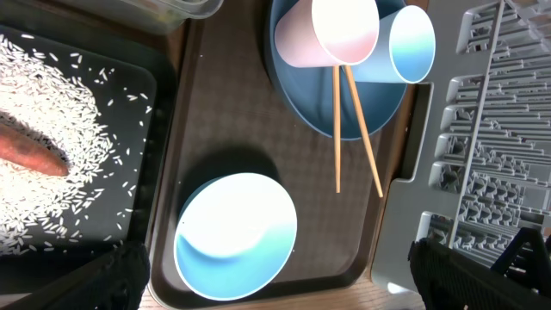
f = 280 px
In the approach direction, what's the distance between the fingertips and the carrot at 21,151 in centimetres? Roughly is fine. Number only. 10
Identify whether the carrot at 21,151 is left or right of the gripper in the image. left
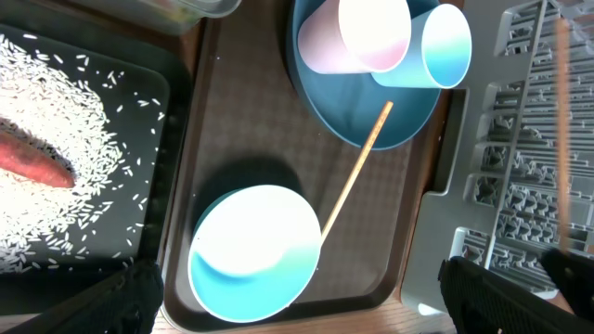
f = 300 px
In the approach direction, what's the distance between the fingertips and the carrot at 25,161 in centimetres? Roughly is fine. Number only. 10
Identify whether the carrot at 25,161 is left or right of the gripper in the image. left
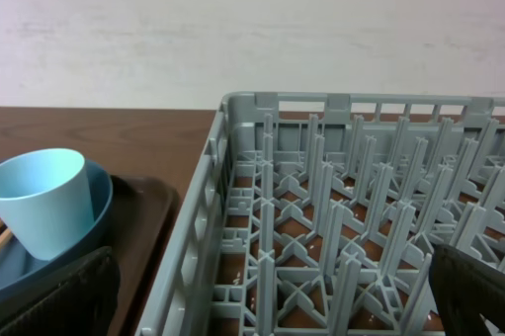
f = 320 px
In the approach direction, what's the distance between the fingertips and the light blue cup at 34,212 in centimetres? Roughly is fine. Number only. 14
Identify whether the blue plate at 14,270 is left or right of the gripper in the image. left
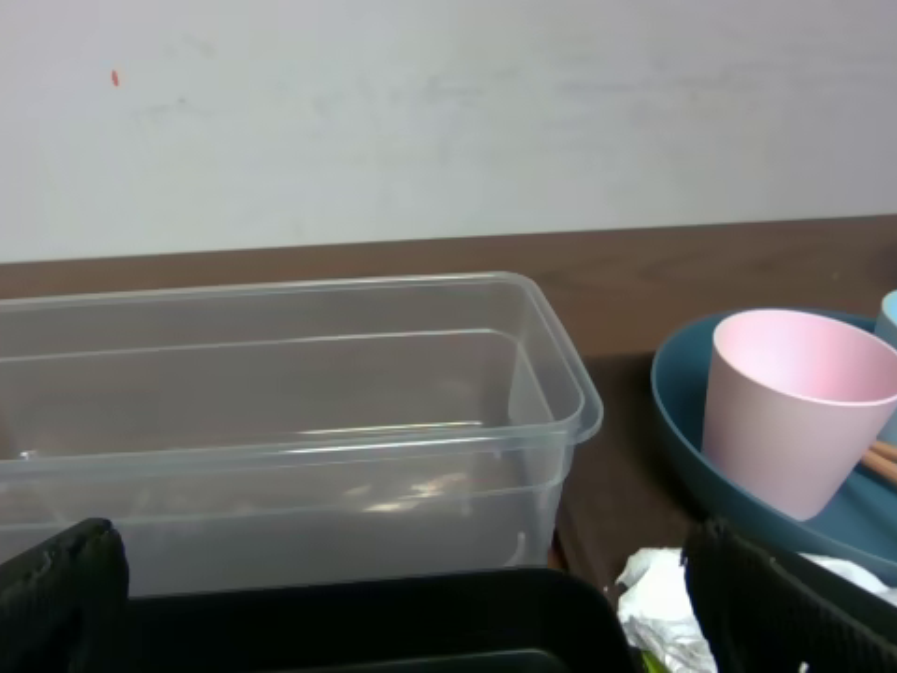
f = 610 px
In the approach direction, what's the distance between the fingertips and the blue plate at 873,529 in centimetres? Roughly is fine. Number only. 15
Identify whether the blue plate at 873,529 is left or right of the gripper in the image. right
